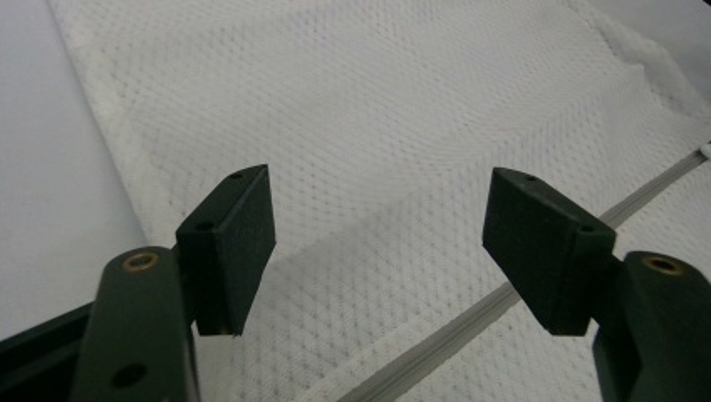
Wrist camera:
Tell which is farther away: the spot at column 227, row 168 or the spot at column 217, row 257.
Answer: the spot at column 227, row 168
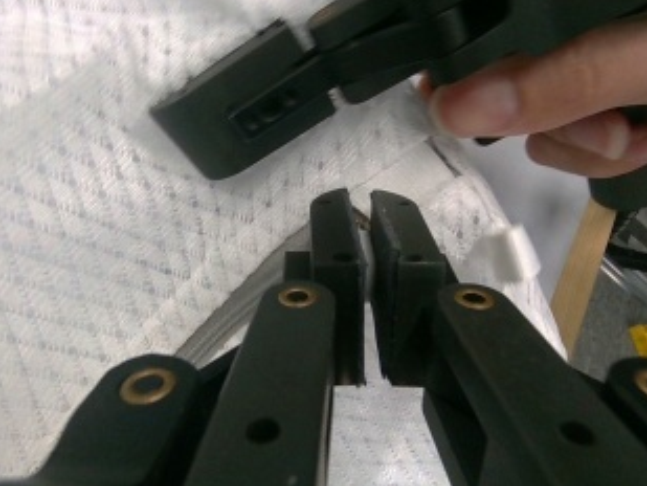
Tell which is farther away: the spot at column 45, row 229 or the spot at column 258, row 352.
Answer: the spot at column 45, row 229
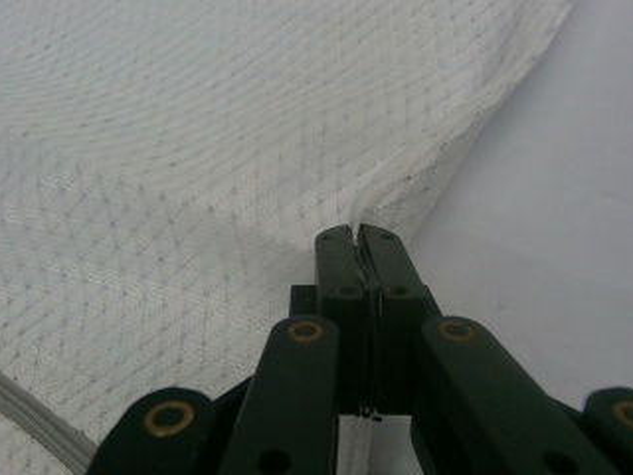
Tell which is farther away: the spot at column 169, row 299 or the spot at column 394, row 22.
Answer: the spot at column 394, row 22
